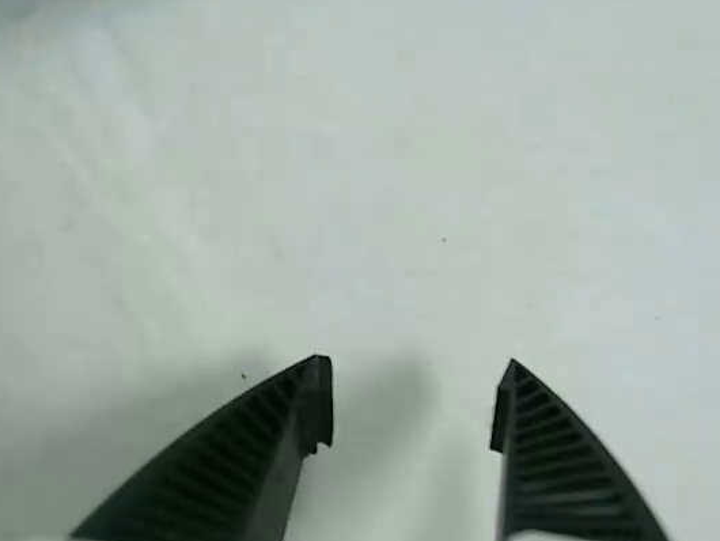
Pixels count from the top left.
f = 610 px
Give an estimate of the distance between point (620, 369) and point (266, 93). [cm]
Approximately 10.7 centimetres.

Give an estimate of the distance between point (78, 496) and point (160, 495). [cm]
Approximately 5.6 centimetres.

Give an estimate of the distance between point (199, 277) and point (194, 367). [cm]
Approximately 2.0 centimetres.

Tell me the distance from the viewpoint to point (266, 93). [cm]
Approximately 14.9 centimetres.

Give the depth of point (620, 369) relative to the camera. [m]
Approximately 0.146 metres.

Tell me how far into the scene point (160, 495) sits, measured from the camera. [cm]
Approximately 8.7 centimetres.

